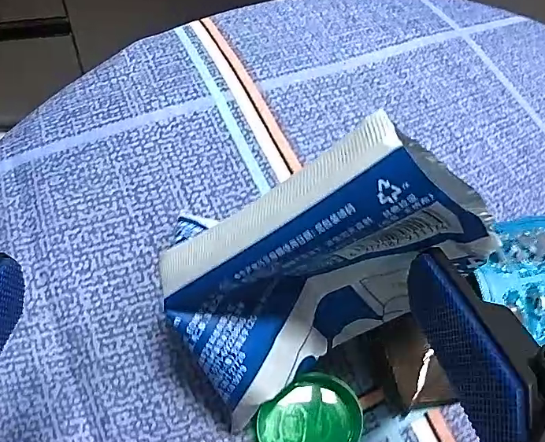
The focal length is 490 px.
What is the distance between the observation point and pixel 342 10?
0.912ft

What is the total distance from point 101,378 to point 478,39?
0.929 ft

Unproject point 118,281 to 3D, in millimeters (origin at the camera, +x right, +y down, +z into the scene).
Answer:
(-60, 26, 185)

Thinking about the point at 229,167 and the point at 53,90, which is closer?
the point at 229,167

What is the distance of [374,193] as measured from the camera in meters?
0.103

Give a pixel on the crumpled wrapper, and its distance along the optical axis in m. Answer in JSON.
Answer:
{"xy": [311, 267], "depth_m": 0.128}

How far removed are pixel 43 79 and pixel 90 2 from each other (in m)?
0.193

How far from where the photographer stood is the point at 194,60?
0.245 metres

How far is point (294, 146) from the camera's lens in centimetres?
22.5

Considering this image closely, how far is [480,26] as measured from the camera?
0.931 ft

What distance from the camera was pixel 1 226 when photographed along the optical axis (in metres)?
0.188

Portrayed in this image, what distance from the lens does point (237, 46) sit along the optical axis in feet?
0.831

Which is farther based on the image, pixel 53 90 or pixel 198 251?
pixel 53 90

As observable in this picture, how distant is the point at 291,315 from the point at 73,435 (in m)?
0.092

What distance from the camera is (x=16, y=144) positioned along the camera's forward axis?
0.688ft

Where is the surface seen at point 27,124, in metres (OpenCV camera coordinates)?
(-0.122, -0.045, 0.217)

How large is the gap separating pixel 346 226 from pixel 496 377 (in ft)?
0.160

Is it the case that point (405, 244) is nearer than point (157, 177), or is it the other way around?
point (405, 244)
